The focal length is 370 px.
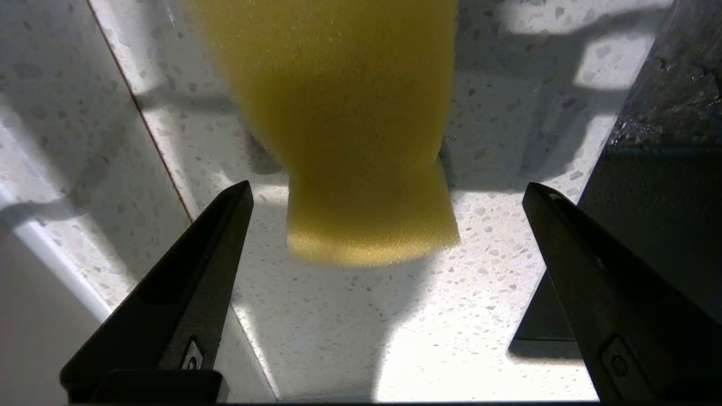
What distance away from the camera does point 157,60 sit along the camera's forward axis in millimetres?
104

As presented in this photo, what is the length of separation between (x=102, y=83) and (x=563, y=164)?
14.4cm

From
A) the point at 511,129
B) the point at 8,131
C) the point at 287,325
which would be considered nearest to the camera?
the point at 8,131

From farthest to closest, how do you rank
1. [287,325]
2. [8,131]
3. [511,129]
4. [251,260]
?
1. [287,325]
2. [251,260]
3. [511,129]
4. [8,131]

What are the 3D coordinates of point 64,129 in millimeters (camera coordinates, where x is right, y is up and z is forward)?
(-74, 19, 90)

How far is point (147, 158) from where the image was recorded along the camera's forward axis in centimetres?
12.1

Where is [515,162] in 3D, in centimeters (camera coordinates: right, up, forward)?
(5.2, 1.5, 12.4)

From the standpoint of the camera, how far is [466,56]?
0.101m

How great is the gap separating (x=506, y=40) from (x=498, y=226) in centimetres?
7.3

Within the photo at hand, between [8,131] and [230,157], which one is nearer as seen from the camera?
[8,131]

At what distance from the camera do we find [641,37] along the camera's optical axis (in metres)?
0.097

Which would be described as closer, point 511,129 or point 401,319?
point 511,129

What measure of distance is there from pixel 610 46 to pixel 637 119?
316 millimetres

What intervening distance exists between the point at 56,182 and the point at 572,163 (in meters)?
0.151

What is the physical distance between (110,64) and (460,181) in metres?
0.114

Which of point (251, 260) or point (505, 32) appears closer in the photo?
point (505, 32)

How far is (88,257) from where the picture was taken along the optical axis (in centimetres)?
10.5

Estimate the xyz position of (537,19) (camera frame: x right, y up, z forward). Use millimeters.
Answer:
(45, 48, 94)

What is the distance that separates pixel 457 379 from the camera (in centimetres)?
24.7

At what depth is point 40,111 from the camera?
0.274ft

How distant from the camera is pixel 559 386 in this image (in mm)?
249

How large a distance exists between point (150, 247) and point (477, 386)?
22.9 cm

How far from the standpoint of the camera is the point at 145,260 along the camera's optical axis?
12.2cm
